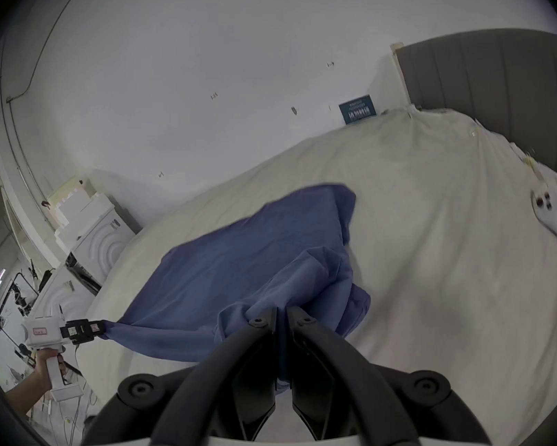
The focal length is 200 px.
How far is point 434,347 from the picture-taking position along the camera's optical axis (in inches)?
5.40

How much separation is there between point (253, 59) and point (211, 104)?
0.330 meters

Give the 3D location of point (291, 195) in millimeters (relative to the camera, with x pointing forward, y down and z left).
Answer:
(509, -73, -33)

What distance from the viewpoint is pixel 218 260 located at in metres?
0.445

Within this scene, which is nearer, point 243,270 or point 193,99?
point 243,270

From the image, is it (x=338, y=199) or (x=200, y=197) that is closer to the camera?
(x=338, y=199)

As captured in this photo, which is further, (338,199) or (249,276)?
(338,199)

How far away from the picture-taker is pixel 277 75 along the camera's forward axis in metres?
0.794

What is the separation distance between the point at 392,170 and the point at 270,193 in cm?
36.6

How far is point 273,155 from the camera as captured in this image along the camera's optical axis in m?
1.059

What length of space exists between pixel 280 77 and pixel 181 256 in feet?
2.996

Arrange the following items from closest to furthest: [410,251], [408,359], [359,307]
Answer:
[408,359] → [359,307] → [410,251]

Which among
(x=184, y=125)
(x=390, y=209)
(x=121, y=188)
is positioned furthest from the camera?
(x=121, y=188)

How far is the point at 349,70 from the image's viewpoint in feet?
2.403

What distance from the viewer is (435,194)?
0.273 m

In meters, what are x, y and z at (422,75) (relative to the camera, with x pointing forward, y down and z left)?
(0.468, -0.569, -0.545)

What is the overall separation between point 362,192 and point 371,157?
6.43 inches

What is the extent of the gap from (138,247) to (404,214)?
1282 mm

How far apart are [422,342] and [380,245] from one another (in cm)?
16.0

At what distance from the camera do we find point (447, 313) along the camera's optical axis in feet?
0.503

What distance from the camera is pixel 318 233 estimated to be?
34.8cm

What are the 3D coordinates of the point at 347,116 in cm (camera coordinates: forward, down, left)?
(87.8, -55.4, -35.2)

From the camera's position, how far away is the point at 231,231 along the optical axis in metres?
0.525
